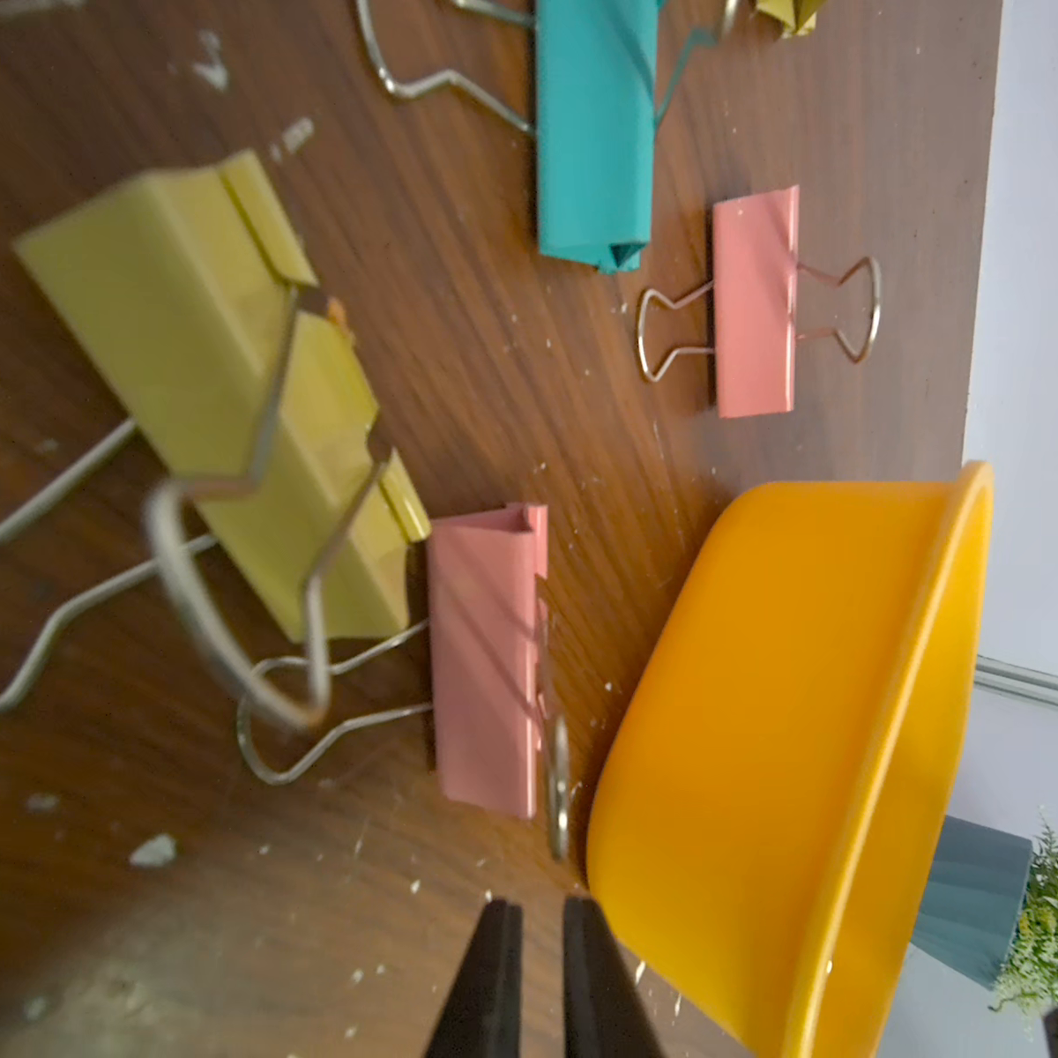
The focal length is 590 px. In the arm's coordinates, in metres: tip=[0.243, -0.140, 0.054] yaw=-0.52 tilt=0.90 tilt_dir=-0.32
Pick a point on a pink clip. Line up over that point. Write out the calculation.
Pink clip: pixel (483, 548)
Spot straight below the gripper: (397, 810)
Offset right in the image: about 0.011 m
Offset up in the image: about 0.049 m
Image right, in the arm's axes = (cos(yaw), sin(yaw)) = (cos(-0.52), sin(-0.52)) = (0.868, -0.497)
Image up, in the arm's axes = (-sin(yaw), cos(yaw)) = (0.497, 0.868)
Move = offset right * image right + offset up * image up = 0.011 * (0.868, -0.497) + 0.049 * (0.497, 0.868) = (0.034, 0.037) m
New position = tip + move = (0.243, -0.140) + (0.034, 0.037) = (0.277, -0.103) m
Distance to move = sqrt(0.034^2 + 0.037^2) = 0.050 m
Already lined up (within 0.02 m)? 0.050 >= 0.02, so no
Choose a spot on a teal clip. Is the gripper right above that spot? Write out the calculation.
Teal clip: pixel (595, 38)
Spot straight below the gripper: (397, 810)
Offset right in the image: about 0.041 m
Offset up in the image: about 0.126 m
Image right, in the arm's axes = (cos(yaw), sin(yaw)) = (cos(-0.52), sin(-0.52)) = (0.868, -0.497)
Image up, in the arm's axes = (-sin(yaw), cos(yaw)) = (0.497, 0.868)
Move = offset right * image right + offset up * image up = 0.041 * (0.868, -0.497) + 0.126 * (0.497, 0.868) = (0.098, 0.089) m
New position = tip + move = (0.243, -0.140) + (0.098, 0.089) = (0.341, -0.051) m
Distance to move = sqrt(0.098^2 + 0.089^2) = 0.132 m
Lined up (within 0.02 m)? 0.132 >= 0.02, so no
